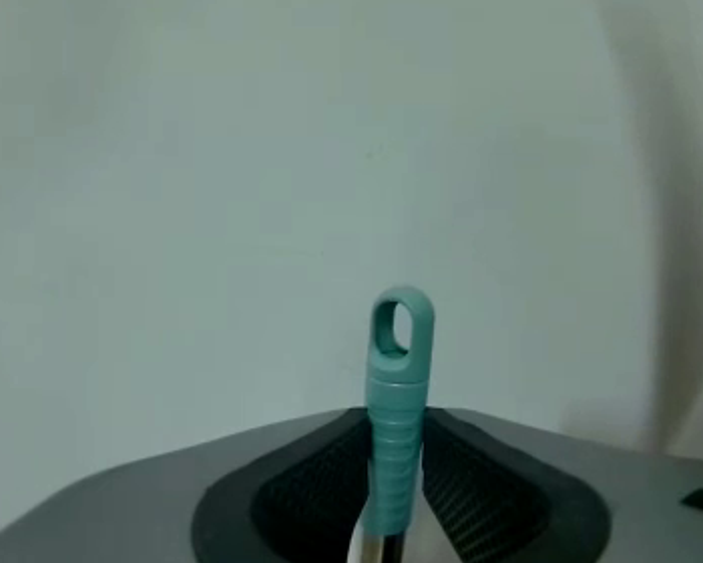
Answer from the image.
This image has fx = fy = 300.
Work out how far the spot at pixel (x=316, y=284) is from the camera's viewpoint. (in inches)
Approximately 7.7 in.
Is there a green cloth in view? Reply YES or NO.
NO
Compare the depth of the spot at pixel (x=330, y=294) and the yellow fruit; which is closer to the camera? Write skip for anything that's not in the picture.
skip
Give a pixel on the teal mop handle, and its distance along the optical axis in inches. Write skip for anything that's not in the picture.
(x=398, y=401), 4.0 in
